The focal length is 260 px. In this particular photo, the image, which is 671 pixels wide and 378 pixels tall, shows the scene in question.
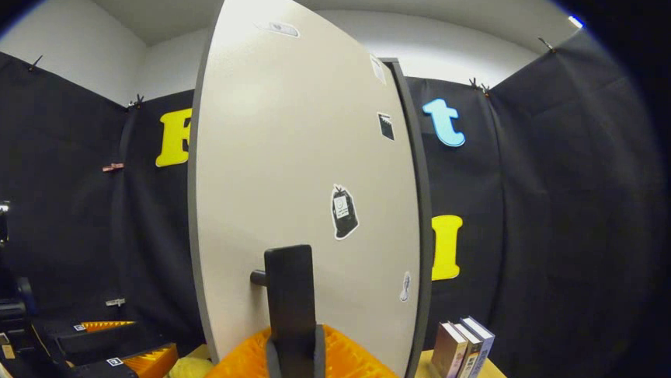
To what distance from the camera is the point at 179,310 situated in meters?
0.75

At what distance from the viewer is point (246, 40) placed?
16.9 centimetres

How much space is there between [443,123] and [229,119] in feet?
3.51

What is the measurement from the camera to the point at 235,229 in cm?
13.7

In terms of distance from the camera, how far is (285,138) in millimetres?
185

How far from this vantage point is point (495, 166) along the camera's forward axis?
987mm

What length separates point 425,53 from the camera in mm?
1217

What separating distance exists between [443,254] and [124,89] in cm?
209.2

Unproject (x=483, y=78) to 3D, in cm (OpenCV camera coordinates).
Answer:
(89.4, -74.9, 114.7)

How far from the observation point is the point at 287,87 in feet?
0.65

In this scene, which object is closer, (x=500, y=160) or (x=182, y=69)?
(x=500, y=160)

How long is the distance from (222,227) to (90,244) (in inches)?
40.46

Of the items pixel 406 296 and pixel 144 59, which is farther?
pixel 144 59

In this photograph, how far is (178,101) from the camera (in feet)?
3.24

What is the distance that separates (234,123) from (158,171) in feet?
3.34

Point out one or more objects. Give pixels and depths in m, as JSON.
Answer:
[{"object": "cabinet door", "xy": [303, 185], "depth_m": 0.190}, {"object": "door handle", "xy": [289, 294], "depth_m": 0.122}]

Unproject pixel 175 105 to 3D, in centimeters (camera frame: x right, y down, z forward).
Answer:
(-75.7, -49.6, 98.1)
